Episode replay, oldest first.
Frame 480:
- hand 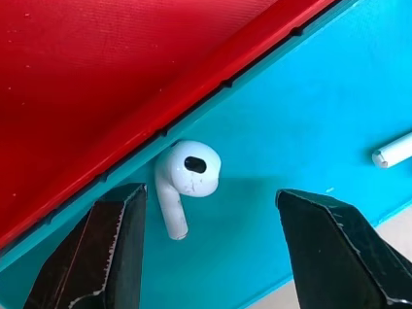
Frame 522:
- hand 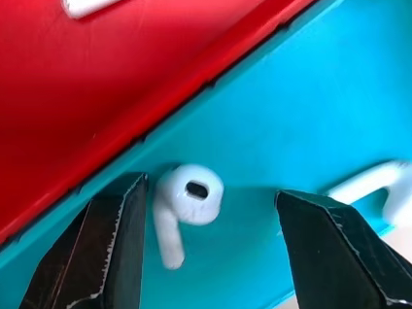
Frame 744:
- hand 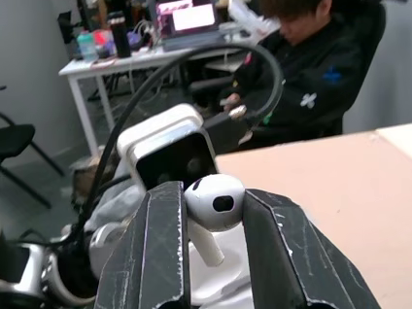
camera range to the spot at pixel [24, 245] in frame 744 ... 34.3 centimeters
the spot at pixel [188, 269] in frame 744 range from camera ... 6.4 centimeters
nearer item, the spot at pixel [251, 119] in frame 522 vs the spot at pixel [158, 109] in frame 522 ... the spot at pixel [158, 109] in frame 522
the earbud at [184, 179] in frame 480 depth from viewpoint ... 9.9 centimeters
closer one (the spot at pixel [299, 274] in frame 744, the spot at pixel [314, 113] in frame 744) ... the spot at pixel [299, 274] in frame 744
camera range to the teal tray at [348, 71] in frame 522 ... 10.1 centimeters
